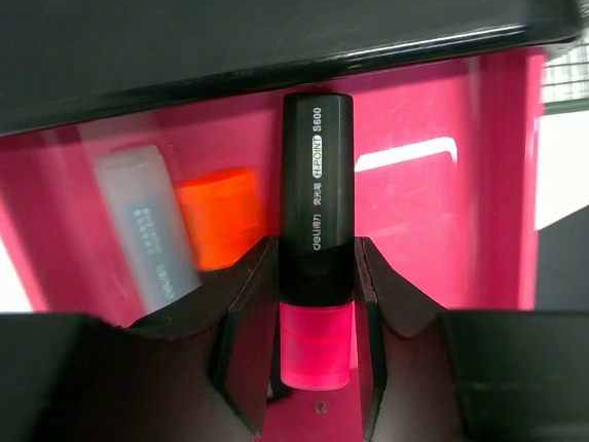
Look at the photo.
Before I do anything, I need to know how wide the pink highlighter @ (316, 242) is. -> 2.4 centimetres
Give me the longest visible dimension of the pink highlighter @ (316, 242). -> 9.8 centimetres
